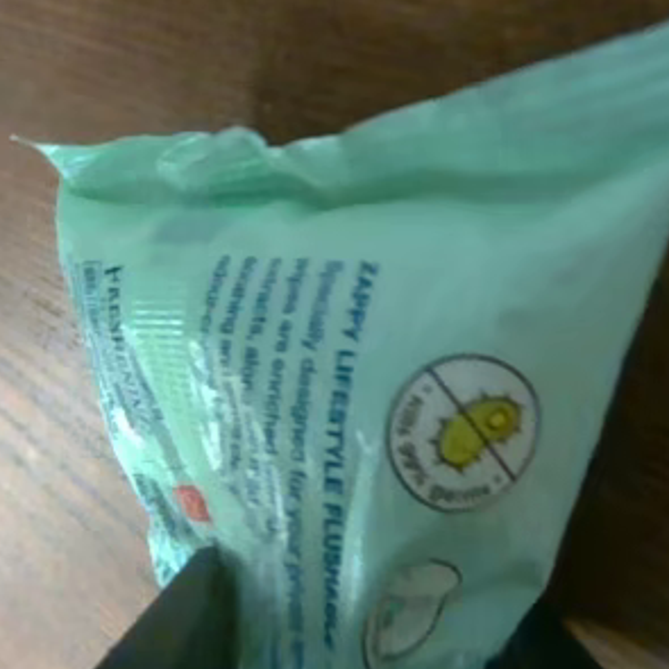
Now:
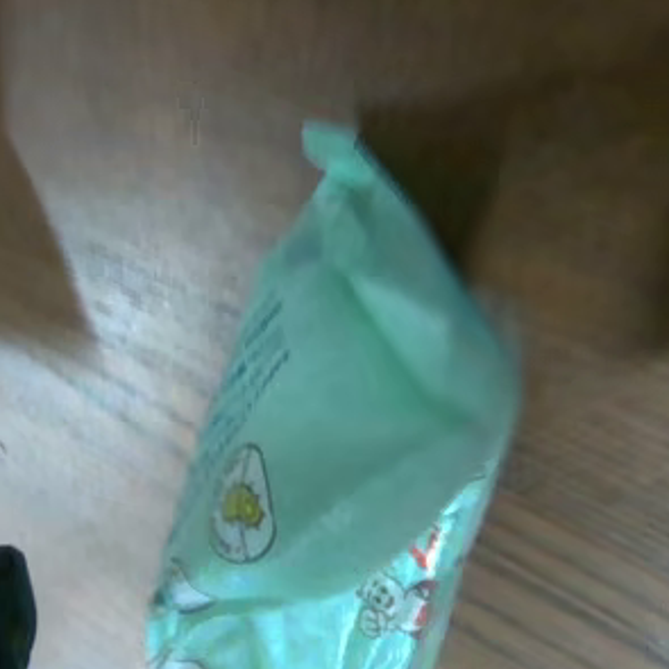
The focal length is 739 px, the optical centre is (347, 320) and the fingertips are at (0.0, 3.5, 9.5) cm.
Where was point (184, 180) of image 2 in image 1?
[22, 177]
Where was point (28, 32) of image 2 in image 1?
out of view
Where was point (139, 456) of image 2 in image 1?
out of view
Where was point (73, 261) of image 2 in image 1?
out of view
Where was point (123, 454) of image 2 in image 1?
out of view
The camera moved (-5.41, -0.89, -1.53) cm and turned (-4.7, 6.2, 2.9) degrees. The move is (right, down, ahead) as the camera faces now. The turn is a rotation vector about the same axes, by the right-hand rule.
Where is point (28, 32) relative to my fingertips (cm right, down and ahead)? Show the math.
Match in image 1: out of view, so can't triangulate
Estimated depth ≈ 16.3 cm
Right of the camera = (x - centre x) × depth / focal length = (28 - 347) × 16.3 / 739 = -7.0 cm
Down from the camera = (y - centre y) × depth / focal length = (32 - 320) × 16.3 / 739 = -6.4 cm
From the fingertips = (right, down, depth) - fingertips = (-7.0, -6.4, 16.3) - (0.0, 3.5, 9.5) = (-7.0, -9.9, 6.8) cm
Between the fingers? no
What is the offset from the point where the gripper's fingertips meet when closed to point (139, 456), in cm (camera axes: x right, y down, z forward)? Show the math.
Match in image 1: out of view, so can't triangulate
Estimated depth ≈ 19.4 cm
Right of the camera = (x - centre x) × depth / focal length = (139 - 347) × 19.4 / 739 = -5.5 cm
Down from the camera = (y - centre y) × depth / focal length = (456 - 320) × 19.4 / 739 = 3.6 cm
From the fingertips = (right, down, depth) - fingertips = (-5.5, 3.6, 19.4) - (0.0, 3.5, 9.5) = (-5.5, 0.1, 9.9) cm
Between the fingers? no
